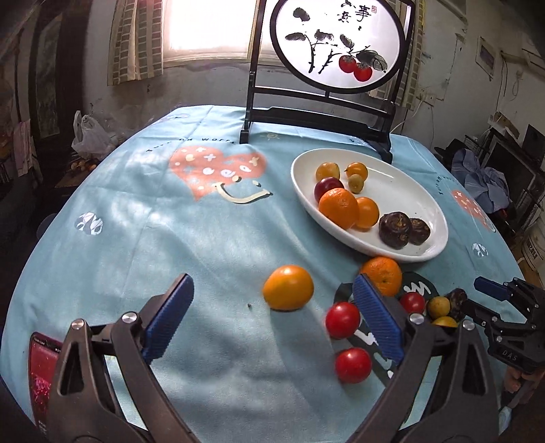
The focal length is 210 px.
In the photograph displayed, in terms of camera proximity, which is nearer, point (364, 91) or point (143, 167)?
point (143, 167)

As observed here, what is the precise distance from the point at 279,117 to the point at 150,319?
467mm

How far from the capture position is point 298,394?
0.114m

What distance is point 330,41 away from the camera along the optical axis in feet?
1.065

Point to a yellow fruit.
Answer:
(443, 321)

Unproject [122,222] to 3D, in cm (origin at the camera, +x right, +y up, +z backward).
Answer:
(-17.9, -0.8, -20.3)

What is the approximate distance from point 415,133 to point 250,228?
4.324 ft

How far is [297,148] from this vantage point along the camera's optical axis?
0.403 m

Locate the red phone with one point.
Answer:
(42, 370)

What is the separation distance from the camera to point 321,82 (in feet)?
1.292

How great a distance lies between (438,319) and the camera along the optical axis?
0.447ft

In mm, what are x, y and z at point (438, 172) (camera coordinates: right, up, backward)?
(461, 121, -440)

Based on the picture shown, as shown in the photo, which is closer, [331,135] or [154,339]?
[154,339]

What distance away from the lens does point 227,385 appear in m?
0.114

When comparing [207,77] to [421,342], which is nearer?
[421,342]

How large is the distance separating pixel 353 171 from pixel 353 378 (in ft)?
0.956

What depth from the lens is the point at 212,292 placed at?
17.1 centimetres

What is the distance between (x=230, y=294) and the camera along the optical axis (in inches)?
6.82

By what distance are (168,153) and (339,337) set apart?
13.62 inches
